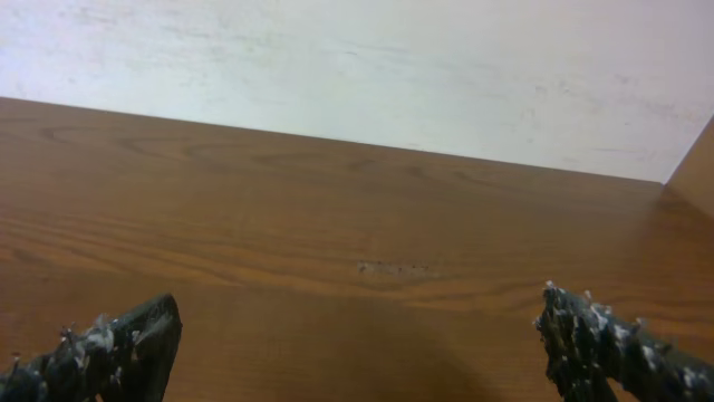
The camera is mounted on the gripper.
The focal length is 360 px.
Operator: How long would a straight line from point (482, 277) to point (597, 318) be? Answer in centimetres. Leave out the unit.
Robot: 29.0
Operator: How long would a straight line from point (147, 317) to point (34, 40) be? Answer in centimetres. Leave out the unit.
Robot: 67.4
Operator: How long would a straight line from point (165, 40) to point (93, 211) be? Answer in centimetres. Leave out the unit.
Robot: 28.8
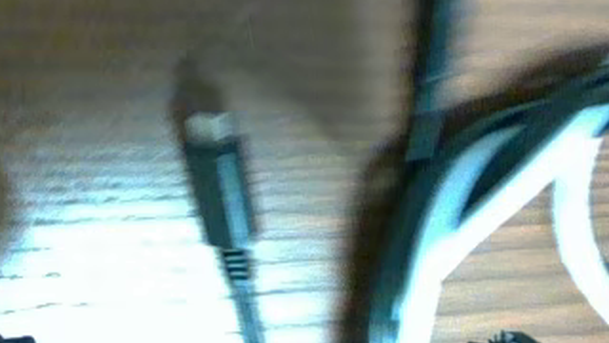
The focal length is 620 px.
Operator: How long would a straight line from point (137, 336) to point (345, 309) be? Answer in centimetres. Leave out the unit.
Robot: 4.6
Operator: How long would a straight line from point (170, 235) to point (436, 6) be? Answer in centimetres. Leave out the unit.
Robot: 7.0
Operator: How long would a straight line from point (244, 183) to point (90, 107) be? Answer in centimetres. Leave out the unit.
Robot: 3.1
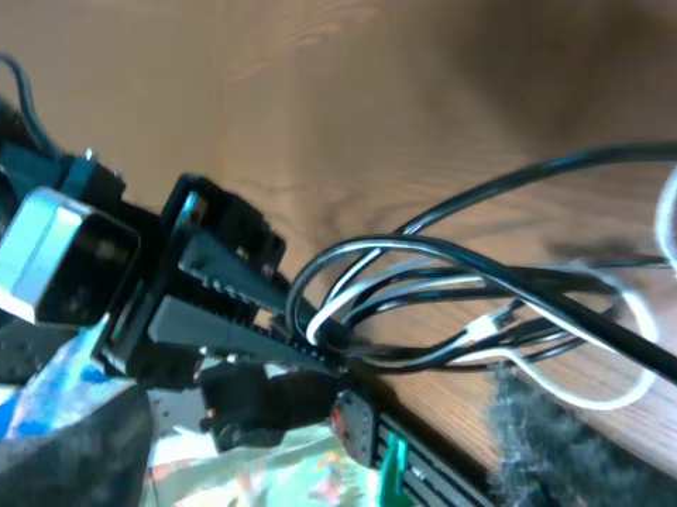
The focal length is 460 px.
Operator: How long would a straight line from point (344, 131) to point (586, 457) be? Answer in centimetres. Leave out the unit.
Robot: 48.0
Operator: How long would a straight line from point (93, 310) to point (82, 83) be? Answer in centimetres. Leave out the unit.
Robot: 83.0
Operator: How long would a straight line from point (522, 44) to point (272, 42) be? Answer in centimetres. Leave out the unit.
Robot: 46.7
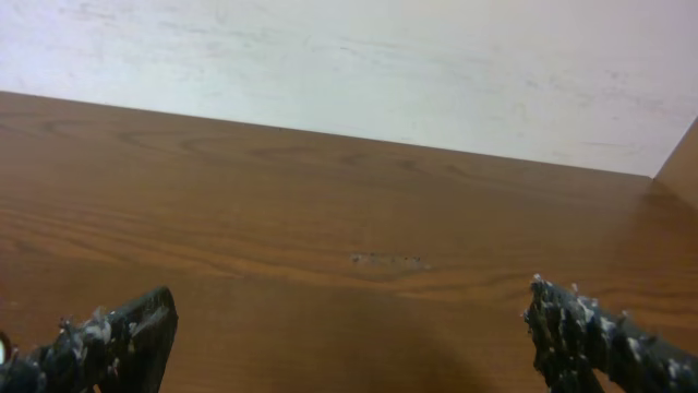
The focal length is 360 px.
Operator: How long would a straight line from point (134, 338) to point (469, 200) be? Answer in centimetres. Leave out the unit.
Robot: 44.0
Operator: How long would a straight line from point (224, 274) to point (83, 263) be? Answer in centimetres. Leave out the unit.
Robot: 12.0
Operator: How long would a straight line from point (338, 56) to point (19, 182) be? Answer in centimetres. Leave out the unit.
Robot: 42.1
